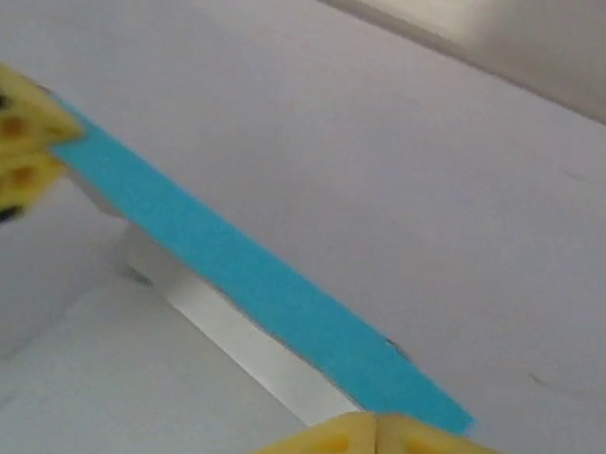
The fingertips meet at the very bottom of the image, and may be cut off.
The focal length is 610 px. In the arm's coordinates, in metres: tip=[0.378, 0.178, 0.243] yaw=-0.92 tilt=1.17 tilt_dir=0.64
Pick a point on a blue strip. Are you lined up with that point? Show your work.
Blue strip: pixel (233, 263)
Going straight down, the gripper lands: below the image
Gap right in the image ≈ -0.042 m
Gap up in the image ≈ 0.076 m
Image right, in the arm's axes = (cos(yaw), sin(yaw)) = (cos(-0.92), sin(-0.92)) = (0.606, -0.796)
Image up, in the arm's axes = (-sin(yaw), cos(yaw)) = (0.796, 0.606)
Move = gap right · image right + gap up · image up = -0.042 · (0.606, -0.796) + 0.076 · (0.796, 0.606) = (0.035, 0.079) m
Goal = tip + move = (0.378, 0.178) + (0.035, 0.079) = (0.413, 0.257) m
Distance to move = √(0.035² + 0.079²) = 0.086 m
Lined up (within 0.02 m)? 0.086 ≥ 0.02, so no
